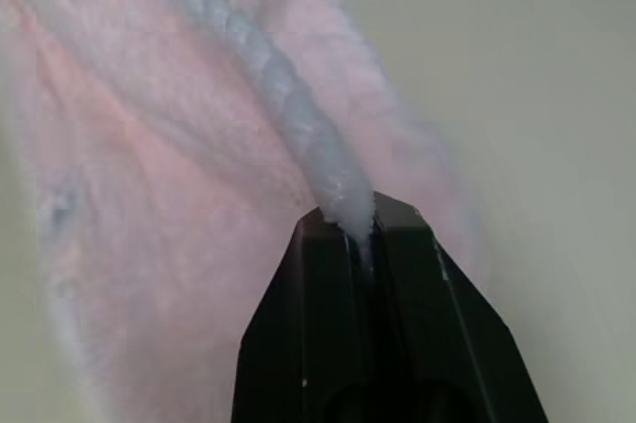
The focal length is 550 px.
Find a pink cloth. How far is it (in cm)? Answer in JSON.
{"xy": [171, 174], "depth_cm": 13.7}
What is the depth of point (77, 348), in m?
0.13
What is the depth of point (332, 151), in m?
0.09
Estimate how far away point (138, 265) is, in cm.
13.4
